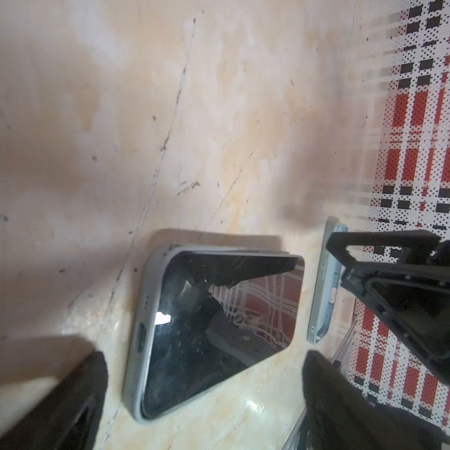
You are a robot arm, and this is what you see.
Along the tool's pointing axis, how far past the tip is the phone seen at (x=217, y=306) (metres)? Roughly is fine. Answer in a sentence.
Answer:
The approach depth from the fingertips to the phone seen at (x=217, y=306) is about 0.04 metres.
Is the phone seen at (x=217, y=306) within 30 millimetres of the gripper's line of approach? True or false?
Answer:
True
